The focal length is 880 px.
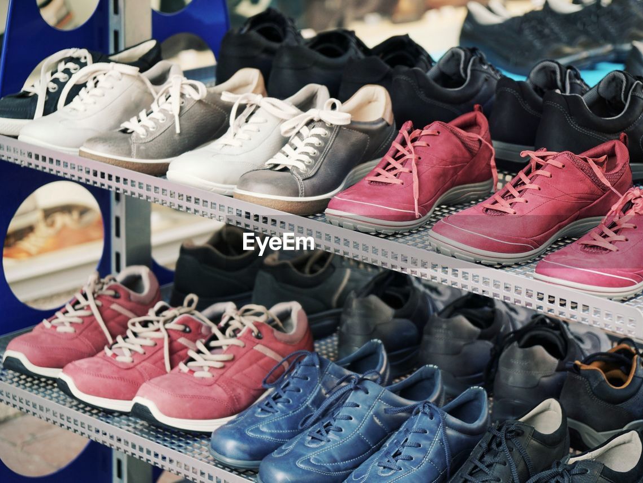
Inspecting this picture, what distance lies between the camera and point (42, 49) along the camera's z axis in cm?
202

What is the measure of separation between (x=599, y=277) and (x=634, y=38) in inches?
55.2

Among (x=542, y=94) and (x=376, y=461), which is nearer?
(x=376, y=461)

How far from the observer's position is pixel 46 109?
183 cm

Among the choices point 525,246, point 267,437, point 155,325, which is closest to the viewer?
point 525,246

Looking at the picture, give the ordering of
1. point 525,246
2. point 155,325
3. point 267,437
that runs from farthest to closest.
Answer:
point 155,325
point 267,437
point 525,246

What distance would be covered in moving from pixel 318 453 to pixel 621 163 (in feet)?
2.22

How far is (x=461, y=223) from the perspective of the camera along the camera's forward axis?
4.29 feet

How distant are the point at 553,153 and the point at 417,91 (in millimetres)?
387

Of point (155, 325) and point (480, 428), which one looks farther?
point (155, 325)

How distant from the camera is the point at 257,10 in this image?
131 inches

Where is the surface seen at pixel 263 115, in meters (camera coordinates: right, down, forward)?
(-0.11, -0.23, 1.63)

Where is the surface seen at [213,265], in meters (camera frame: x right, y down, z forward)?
(-0.27, 0.06, 2.18)

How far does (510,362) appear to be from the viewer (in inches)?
66.4

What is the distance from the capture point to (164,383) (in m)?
1.66

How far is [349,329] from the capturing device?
6.19 ft

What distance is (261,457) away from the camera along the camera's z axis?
153 cm

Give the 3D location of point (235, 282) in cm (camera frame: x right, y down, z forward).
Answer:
(-21, 10, 220)

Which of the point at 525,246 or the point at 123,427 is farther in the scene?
the point at 123,427

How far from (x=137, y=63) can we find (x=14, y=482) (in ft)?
3.49

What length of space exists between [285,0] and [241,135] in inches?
72.7

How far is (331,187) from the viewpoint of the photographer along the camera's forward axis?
152 centimetres

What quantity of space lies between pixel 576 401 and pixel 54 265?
2.10 metres
